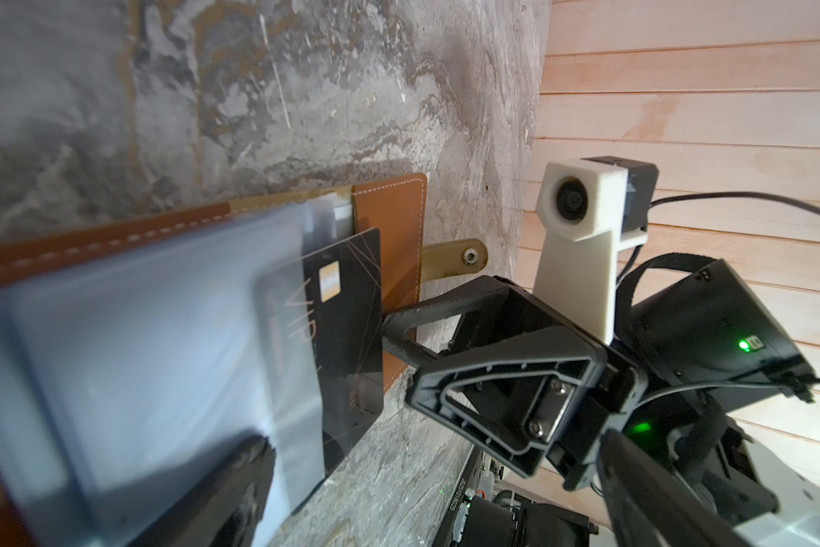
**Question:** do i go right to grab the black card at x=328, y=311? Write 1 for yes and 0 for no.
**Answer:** 0

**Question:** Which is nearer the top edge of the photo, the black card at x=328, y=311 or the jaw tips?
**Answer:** the black card at x=328, y=311

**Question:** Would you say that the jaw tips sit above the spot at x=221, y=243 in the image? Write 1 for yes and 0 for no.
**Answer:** 0

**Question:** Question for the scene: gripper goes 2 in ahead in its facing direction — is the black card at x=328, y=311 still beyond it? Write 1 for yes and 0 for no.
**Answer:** 0

